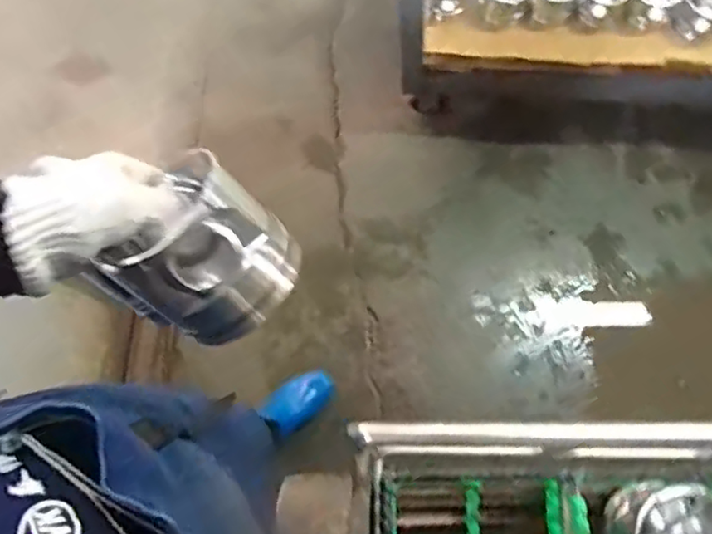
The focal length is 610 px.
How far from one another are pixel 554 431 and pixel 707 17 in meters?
1.11

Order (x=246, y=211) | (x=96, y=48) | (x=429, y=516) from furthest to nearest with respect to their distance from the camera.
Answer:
1. (x=96, y=48)
2. (x=429, y=516)
3. (x=246, y=211)

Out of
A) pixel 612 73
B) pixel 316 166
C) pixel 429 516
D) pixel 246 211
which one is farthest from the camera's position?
pixel 316 166

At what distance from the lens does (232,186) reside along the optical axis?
1.264 feet

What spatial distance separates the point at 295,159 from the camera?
4.805ft

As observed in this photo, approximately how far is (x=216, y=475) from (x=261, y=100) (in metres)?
1.19

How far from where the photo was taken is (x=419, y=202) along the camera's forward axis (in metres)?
1.44

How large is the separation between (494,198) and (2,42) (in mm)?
1432

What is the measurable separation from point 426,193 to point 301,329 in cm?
42.8

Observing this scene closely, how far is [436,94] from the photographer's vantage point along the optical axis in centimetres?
135.7

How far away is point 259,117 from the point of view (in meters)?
1.49

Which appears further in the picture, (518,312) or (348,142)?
(348,142)

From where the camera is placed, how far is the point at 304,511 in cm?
59.7

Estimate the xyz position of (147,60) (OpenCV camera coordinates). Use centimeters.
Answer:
(-60.2, -60.2, 176.7)

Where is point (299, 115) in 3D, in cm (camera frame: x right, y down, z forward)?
(-13.6, -37.7, 149.9)

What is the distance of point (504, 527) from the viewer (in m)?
0.63

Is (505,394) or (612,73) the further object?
(505,394)

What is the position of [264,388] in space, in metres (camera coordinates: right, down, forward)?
(-0.187, 0.247, 1.330)

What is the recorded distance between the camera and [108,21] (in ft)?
5.76

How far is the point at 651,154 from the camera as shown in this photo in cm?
139.6

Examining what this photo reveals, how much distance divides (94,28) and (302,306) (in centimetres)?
108.4

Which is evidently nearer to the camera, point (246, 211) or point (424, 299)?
point (246, 211)

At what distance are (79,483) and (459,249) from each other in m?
1.21
